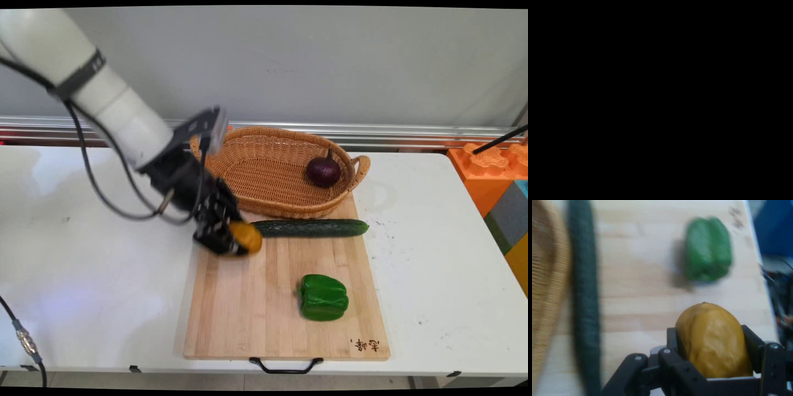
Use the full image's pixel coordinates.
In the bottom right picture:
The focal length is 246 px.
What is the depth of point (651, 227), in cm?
38.9
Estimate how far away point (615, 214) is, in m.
0.39
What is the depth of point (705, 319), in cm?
15.8
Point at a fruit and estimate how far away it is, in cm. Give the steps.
Position in the image: (713, 341)
Edges: (683, 349), (743, 335)
Size in pixels = sqrt((743 - 683)^2 + (349 - 335)^2) = 62 px
True size: about 4.1 cm
Depth = focal length * true size / size in pixels = 246 * 4.1 / 62 = 16.3 cm
